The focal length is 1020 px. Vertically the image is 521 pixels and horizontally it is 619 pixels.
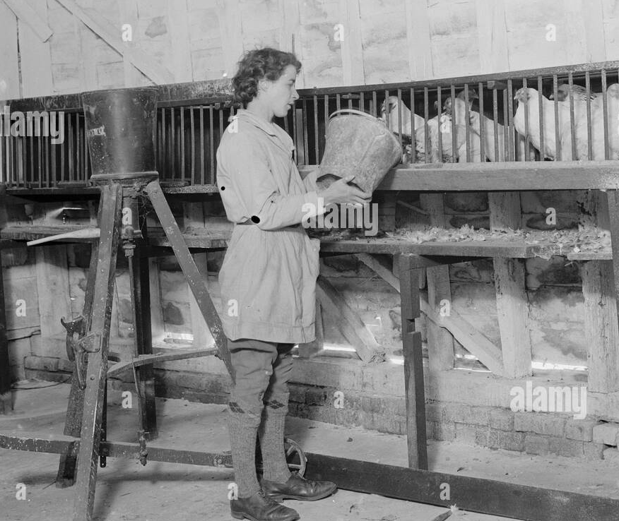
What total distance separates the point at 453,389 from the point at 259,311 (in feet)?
5.42

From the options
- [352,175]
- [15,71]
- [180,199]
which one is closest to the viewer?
[352,175]

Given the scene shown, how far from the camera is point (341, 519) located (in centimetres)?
414

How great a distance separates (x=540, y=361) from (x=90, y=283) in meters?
2.23

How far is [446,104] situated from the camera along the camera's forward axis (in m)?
4.76

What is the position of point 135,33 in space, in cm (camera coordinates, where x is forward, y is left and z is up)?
(603, 103, 134)

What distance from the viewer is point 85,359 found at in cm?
430

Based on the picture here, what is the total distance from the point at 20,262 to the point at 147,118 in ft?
10.3

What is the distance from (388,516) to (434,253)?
43.2 inches

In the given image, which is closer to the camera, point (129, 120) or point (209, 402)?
point (129, 120)

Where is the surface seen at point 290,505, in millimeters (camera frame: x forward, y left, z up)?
(4336, 82, -1041)

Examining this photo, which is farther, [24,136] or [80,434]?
[24,136]

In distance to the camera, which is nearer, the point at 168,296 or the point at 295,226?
the point at 295,226

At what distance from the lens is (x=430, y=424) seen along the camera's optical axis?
206 inches

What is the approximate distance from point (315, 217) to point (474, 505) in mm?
1352

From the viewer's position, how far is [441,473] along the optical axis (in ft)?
14.0

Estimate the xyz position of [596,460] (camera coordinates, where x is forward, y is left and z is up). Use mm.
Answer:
(4710, -1337, -935)

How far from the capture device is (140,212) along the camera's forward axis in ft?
15.2

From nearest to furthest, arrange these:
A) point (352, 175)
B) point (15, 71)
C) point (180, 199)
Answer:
point (352, 175), point (180, 199), point (15, 71)

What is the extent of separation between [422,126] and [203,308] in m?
1.34

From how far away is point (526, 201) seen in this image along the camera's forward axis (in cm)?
495

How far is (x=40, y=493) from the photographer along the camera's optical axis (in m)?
4.66

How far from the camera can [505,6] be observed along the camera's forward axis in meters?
4.70
